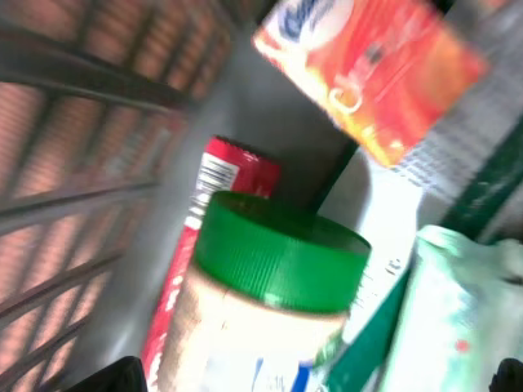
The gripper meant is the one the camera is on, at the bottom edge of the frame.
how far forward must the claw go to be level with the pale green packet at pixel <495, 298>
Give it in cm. roughly 7.6 centimetres
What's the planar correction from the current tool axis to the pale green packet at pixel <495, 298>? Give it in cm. right by 7.6 centimetres, then down by 3.1 centimetres
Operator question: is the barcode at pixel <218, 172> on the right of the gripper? nope
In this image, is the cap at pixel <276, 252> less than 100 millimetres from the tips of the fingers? yep
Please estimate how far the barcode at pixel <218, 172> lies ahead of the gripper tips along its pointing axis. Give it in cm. roughly 10.6 centimetres
